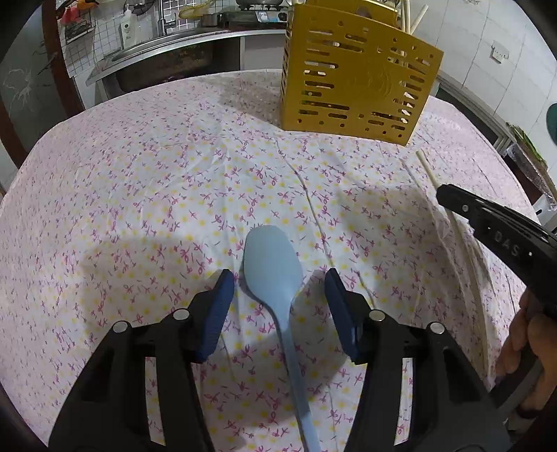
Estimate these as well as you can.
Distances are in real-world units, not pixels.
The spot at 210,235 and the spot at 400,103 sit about 215 mm from each other.
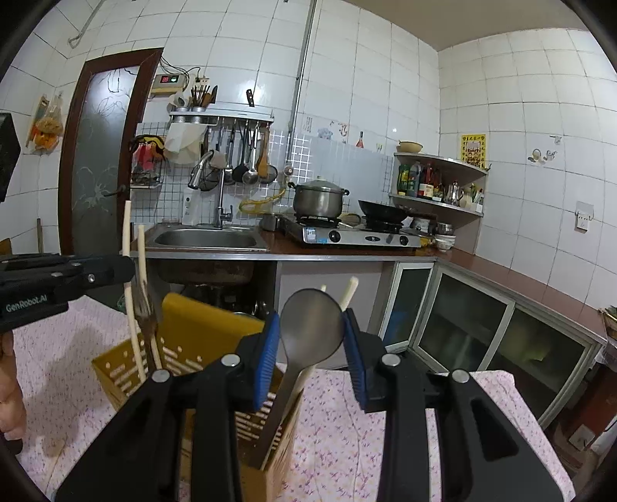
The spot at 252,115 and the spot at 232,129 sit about 134 mm from each other.
